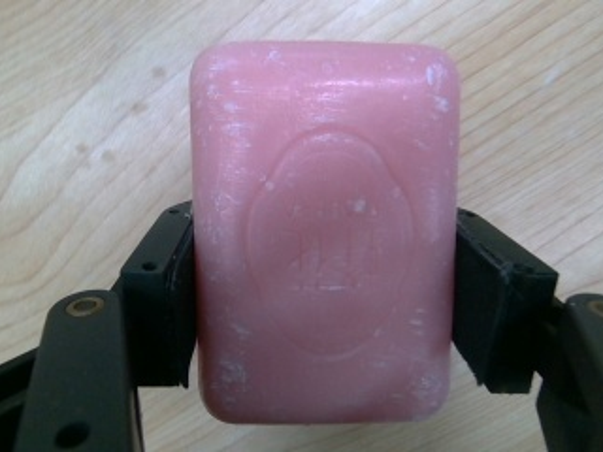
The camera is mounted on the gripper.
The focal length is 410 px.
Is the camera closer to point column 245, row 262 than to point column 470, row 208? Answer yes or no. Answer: yes
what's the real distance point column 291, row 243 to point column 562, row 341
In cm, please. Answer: The Euclidean distance from point column 291, row 243 to point column 562, row 341 measures 4.4 centimetres.
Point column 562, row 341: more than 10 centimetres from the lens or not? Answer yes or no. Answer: no
